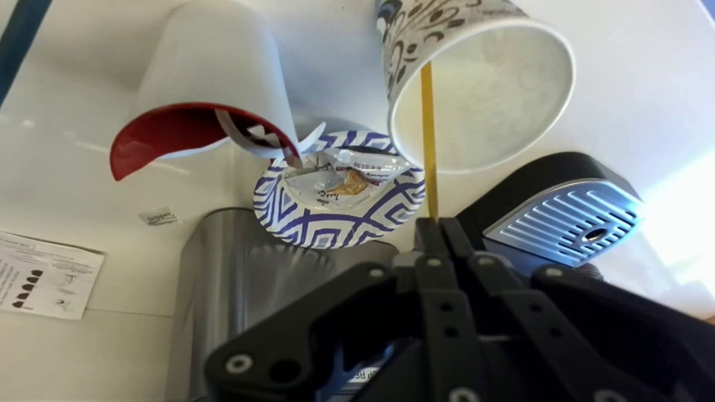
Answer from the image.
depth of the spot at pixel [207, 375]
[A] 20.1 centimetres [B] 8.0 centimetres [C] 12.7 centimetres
[B] 8.0 centimetres
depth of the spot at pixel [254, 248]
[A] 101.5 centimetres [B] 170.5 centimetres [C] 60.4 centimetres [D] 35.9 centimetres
[D] 35.9 centimetres
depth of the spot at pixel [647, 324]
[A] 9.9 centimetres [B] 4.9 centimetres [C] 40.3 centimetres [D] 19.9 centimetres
[A] 9.9 centimetres
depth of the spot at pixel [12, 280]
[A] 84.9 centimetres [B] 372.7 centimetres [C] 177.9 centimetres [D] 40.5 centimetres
[D] 40.5 centimetres
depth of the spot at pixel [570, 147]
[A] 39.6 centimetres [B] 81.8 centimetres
[A] 39.6 centimetres
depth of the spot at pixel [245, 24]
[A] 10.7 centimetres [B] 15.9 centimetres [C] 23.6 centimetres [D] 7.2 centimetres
[C] 23.6 centimetres
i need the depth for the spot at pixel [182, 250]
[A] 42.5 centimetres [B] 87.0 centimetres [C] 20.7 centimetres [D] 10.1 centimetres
[A] 42.5 centimetres
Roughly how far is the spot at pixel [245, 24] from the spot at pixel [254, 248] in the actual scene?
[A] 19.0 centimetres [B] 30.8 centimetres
[A] 19.0 centimetres
